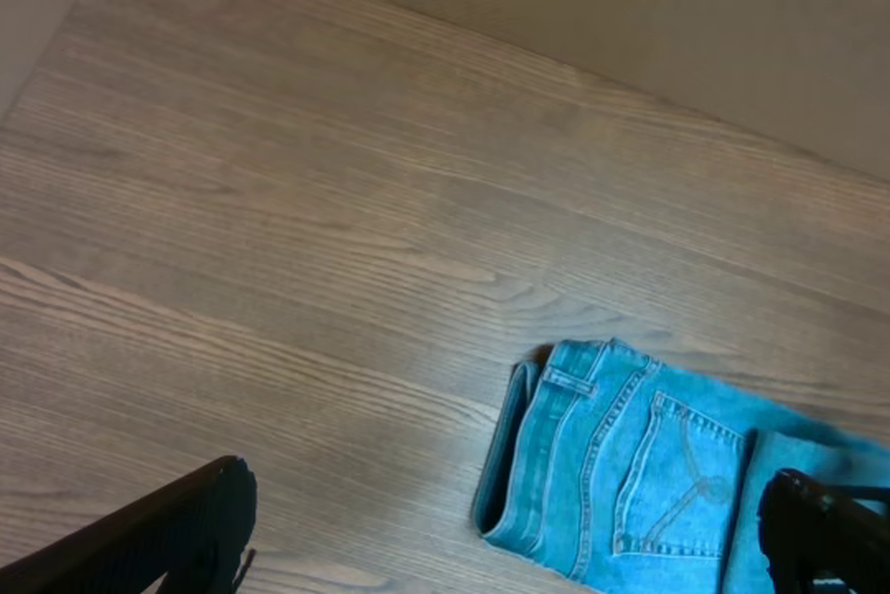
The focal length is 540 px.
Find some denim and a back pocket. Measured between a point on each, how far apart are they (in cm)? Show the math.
Denim: at (638, 452), depth ≈ 48.6 cm
Back pocket: at (676, 497), depth ≈ 48.5 cm
Difference across the image ≈ 5.3 cm
Depth difference = 48.6 - 48.5 = 0.1 cm
Distance = √(difference across the image² + depth difference²) = √(5.3² + 0.1²) = 5.3 cm
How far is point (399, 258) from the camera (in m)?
0.51
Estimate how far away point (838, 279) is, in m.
0.58
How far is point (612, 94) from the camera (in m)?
0.59
